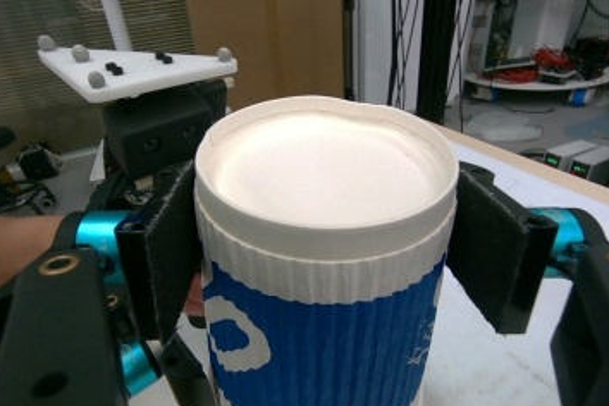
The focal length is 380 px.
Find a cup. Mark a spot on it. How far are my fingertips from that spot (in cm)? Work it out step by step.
Where the fingertips would meet: pixel (318, 227), depth: about 11.2 cm
Cup: pixel (324, 258), depth: about 6.9 cm
Ahead = object depth - fingertip depth = 6.9 - 11.2 = -4.3 cm
Right of the fingertips: about -0.2 cm
Down from the fingertips: about 0.3 cm
Distance = sqrt(ahead^2 + right^2 + down^2) = sqrt((-4.3)^2 + (-0.2)^2 + 0.3^2) = 4.3 cm
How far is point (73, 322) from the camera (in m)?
0.053
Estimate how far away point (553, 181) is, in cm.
45.5
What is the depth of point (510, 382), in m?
0.249
